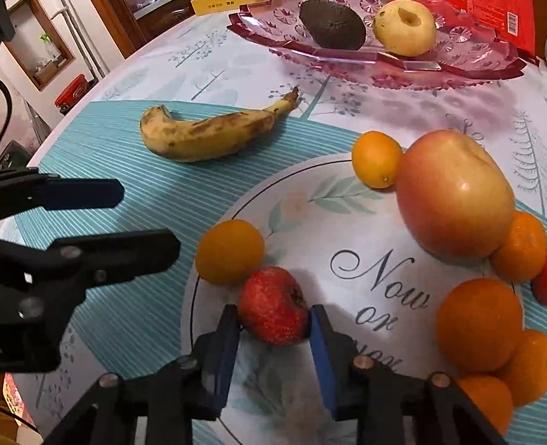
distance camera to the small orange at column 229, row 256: 4.8in
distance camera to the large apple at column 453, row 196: 3.4in
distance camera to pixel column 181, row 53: 13.2in
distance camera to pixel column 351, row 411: 2.4in
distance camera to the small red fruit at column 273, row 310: 4.0in
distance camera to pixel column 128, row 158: 8.7in
